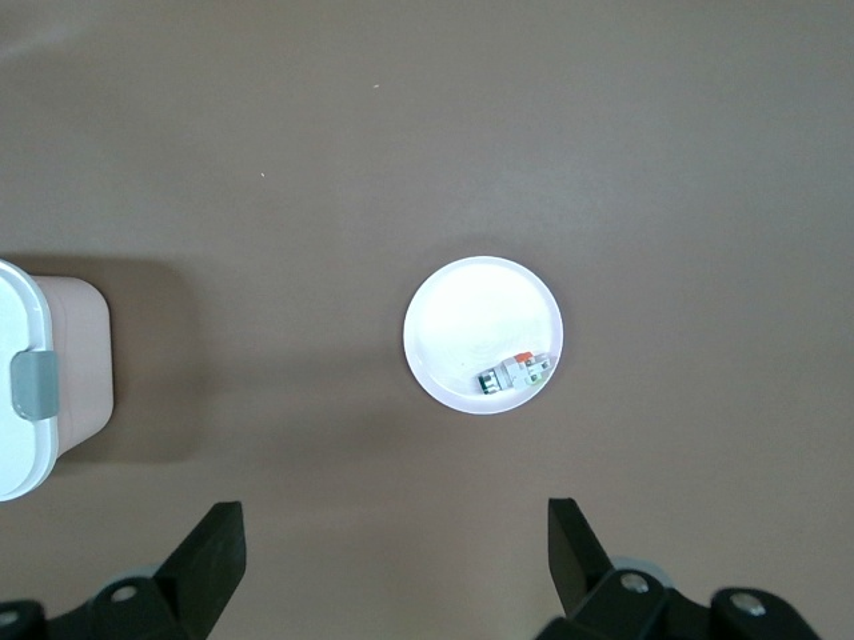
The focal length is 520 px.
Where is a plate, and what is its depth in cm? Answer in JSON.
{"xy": [482, 312], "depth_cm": 61.0}
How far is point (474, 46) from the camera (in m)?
0.584
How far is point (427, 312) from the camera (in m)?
0.612
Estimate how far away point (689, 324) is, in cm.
60.7
